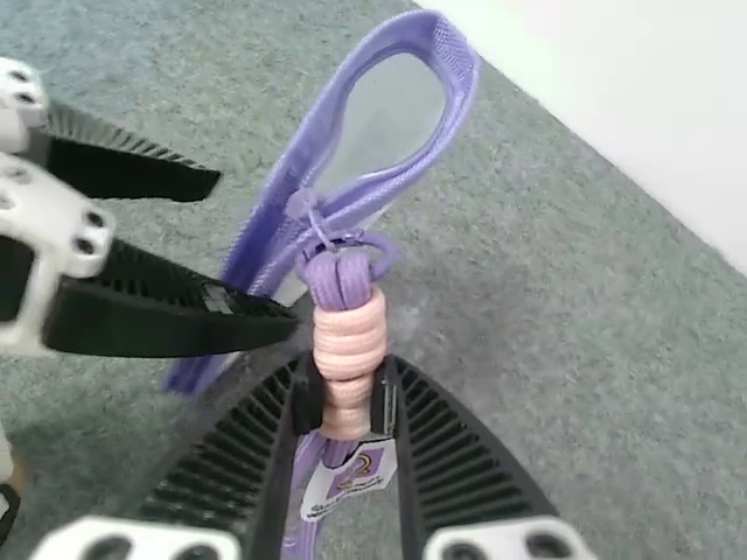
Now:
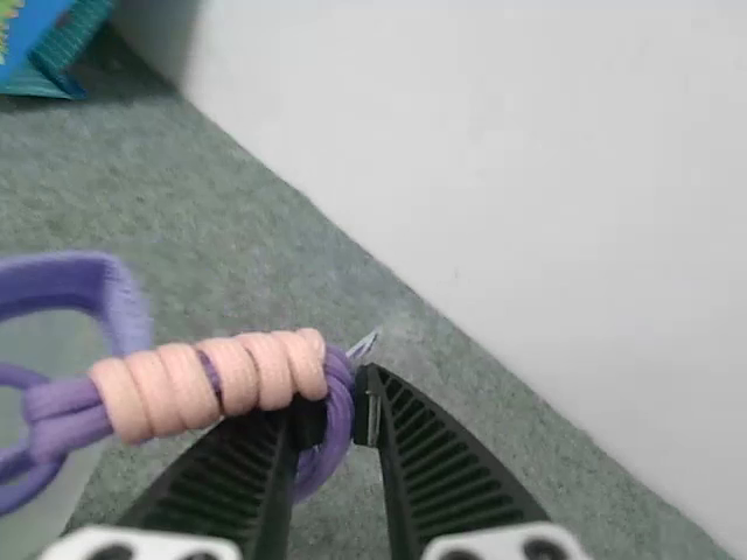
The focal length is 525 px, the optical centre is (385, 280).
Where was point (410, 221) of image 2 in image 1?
[562, 51]
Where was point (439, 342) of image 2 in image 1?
[583, 166]
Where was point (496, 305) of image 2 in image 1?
[641, 129]
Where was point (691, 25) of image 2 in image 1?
out of view
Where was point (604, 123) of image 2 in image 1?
out of view
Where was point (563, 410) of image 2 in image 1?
[696, 229]
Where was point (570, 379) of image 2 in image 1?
[706, 198]
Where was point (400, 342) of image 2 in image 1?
[546, 164]
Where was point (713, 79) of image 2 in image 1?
out of view
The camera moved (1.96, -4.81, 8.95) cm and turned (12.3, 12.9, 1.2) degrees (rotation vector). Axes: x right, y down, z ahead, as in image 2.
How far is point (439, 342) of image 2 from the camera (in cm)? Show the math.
Same point in image 1: (583, 166)
Lens distortion: small
Corrected for the turn = (583, 166) rotated by (-12.3, -12.9, -1.2) degrees = (452, 281)
Shift in y = 281 − 342 = -61 px
Pixels from centre = 281 − 280 = 1 px
Depth = (focal length × move down − pixels from centre × move ahead) / shift = (525 × (-4.81) − 1 × 8.95) / (-61) = (-2525.25 − 8.95) / (-61) = -2534.2 / (-61) = 41.5 cm
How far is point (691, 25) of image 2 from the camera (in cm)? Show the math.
Same point in image 1: out of view, so can't triangulate
Depth ≈ 27.5 cm
